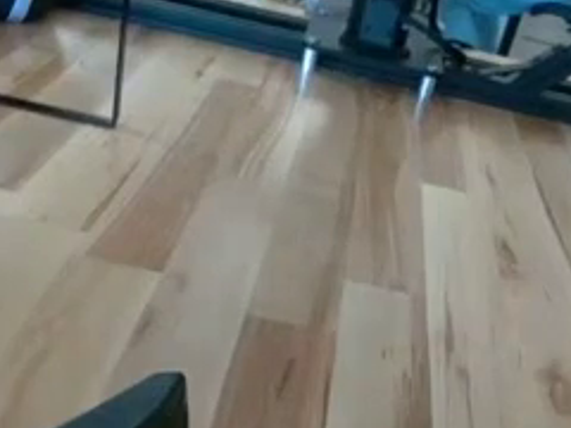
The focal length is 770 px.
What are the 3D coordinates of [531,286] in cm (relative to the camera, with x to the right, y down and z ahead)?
(14.0, 4.1, 42.7)

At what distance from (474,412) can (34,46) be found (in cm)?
44.9

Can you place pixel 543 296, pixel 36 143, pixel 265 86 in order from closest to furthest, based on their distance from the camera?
1. pixel 543 296
2. pixel 36 143
3. pixel 265 86

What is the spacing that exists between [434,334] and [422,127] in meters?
0.28

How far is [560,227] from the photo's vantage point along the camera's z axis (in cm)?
50.4

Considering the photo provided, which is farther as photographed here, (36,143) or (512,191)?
(512,191)

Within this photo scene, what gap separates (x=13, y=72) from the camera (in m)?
0.56

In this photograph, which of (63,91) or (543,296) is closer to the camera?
(543,296)

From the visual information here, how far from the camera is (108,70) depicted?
598mm

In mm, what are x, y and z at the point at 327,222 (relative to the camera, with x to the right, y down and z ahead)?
(25, 5, 449)

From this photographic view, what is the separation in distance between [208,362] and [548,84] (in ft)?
1.60

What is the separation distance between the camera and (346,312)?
37.5 cm

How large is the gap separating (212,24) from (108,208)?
0.33 metres

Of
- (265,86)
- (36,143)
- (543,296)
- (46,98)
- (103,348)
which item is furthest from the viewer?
(265,86)

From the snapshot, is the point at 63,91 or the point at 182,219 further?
the point at 63,91

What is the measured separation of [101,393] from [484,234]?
0.27m

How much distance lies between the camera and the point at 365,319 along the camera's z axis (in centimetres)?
37.2

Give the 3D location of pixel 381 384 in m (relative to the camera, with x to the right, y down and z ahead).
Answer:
(0.043, 0.075, 0.334)

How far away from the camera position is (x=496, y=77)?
0.69m

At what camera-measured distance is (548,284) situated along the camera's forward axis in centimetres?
43.3

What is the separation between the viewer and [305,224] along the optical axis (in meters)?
0.45

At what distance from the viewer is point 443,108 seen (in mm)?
667

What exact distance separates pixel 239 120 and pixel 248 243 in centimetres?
16.6
